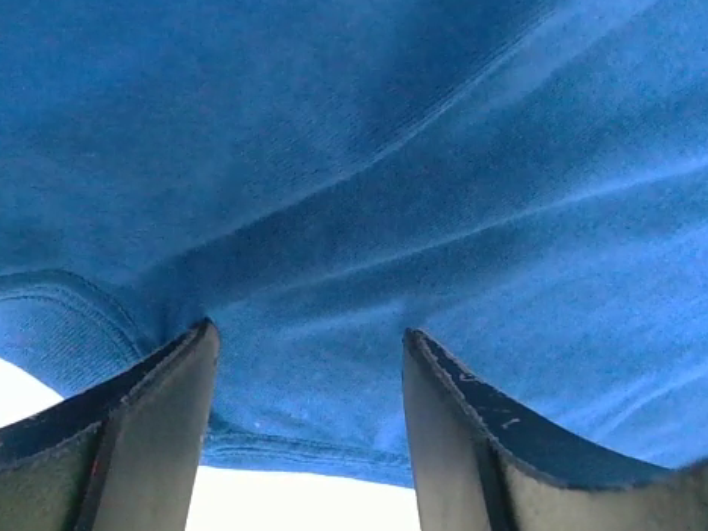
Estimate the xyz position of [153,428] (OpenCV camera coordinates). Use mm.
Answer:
(-35, 28, 101)

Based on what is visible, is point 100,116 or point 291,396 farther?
point 291,396

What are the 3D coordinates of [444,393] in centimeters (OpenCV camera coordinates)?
(1.5, 2.2, 10.1)

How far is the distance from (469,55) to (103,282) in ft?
0.291

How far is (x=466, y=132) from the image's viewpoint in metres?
0.121

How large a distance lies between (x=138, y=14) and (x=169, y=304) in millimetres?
65

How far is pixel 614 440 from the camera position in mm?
207

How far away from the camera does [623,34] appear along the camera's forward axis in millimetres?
112

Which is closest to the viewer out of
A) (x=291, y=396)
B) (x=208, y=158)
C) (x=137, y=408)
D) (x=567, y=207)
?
(x=137, y=408)

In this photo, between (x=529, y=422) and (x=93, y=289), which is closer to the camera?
(x=529, y=422)

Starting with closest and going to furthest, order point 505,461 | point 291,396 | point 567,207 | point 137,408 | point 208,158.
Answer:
point 505,461
point 137,408
point 208,158
point 567,207
point 291,396

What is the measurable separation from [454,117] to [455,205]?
19 millimetres

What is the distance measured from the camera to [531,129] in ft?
0.397

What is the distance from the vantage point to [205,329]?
0.136 metres

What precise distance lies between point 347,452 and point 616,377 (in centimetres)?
8.4

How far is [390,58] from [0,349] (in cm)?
10.4

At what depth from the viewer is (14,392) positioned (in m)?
0.151

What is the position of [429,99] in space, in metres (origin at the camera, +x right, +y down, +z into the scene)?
(0.014, -0.031, 0.113)

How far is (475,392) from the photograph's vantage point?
0.102 m

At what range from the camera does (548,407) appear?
18.3 centimetres

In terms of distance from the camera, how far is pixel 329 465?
18.4cm

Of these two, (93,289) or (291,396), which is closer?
(93,289)

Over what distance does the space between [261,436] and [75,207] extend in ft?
0.289
